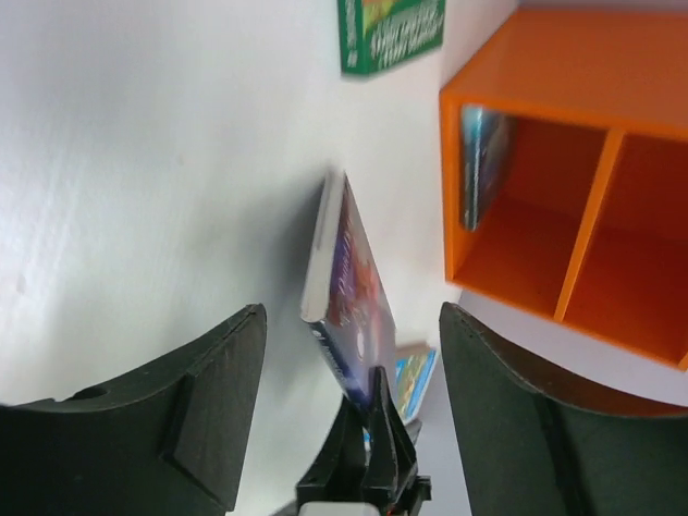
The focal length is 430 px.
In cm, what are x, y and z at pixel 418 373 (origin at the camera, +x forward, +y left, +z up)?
(69.5, -12.3, -19.0)

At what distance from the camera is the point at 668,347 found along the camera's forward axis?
56.8cm

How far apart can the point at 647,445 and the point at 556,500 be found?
26mm

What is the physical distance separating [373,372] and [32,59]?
0.957 feet

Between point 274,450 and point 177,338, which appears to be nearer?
point 177,338

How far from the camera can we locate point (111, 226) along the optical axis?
0.224 m

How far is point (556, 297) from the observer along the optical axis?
2.139ft

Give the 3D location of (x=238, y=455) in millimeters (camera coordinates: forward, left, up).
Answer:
(117, 29, -54)

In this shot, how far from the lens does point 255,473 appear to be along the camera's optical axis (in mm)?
424

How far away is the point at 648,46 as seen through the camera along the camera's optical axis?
0.468 metres

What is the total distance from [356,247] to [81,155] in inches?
8.13

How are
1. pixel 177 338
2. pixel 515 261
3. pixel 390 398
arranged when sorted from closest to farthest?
pixel 177 338 < pixel 390 398 < pixel 515 261

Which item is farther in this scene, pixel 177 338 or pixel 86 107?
pixel 177 338

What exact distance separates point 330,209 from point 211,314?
0.115 metres

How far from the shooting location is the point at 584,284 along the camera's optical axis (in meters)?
0.659

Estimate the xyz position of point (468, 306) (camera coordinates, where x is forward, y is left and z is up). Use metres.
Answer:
(0.869, -0.256, -0.099)

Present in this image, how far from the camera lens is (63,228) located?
0.671 ft

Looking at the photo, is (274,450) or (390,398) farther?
(274,450)

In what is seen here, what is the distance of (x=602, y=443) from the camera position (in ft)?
0.165

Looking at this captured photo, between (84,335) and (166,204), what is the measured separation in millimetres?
85

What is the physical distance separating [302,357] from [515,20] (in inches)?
20.73

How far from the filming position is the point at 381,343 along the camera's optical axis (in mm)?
392

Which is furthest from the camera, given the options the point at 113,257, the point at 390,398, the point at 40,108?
the point at 390,398
